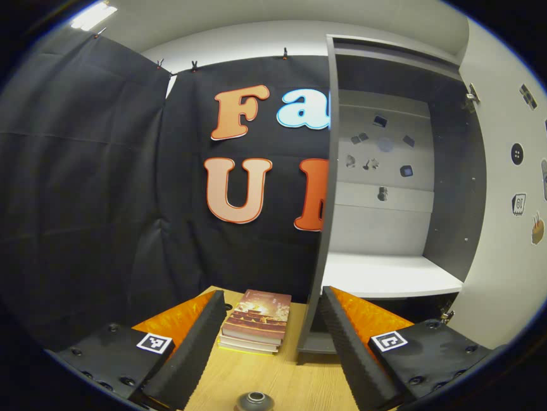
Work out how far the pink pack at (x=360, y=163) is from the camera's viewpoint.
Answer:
can't see any pink pack
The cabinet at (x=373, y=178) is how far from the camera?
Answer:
approximately 54.3 cm
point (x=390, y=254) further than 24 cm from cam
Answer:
yep
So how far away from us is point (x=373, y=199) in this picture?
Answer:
approximately 54.2 cm
